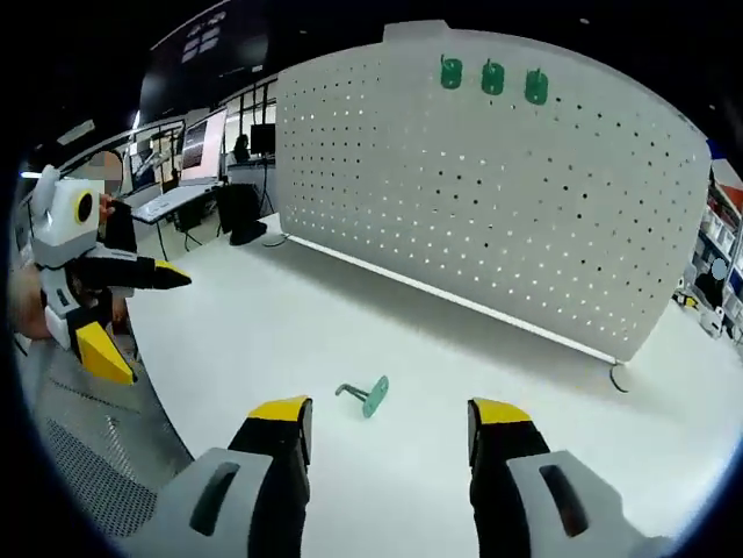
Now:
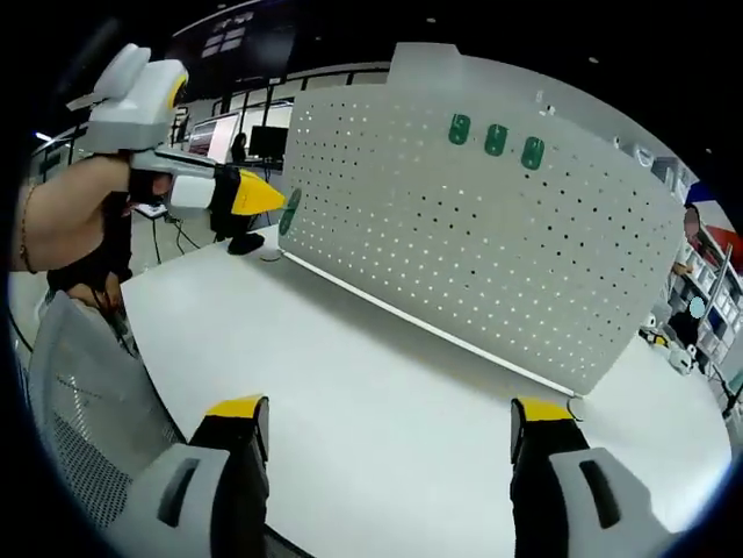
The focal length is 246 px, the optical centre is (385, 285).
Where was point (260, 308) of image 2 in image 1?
[262, 294]
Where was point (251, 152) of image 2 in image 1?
[253, 151]
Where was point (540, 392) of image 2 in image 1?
[580, 360]
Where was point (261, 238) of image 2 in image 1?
[264, 226]
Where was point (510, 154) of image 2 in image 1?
[511, 91]
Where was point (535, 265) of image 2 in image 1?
[560, 212]
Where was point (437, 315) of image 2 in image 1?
[456, 281]
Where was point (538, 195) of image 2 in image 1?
[549, 132]
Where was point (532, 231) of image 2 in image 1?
[549, 174]
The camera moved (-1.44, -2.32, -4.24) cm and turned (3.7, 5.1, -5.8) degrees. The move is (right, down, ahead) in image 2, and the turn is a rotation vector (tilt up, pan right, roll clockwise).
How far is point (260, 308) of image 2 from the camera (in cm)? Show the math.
In image 1: (262, 294)
Lens distortion: too large to triangulate
Estimated depth ≈ 36.5 cm
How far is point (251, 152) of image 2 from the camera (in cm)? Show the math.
In image 1: (253, 151)
Lens distortion: too large to triangulate
Estimated depth ≈ 218.1 cm
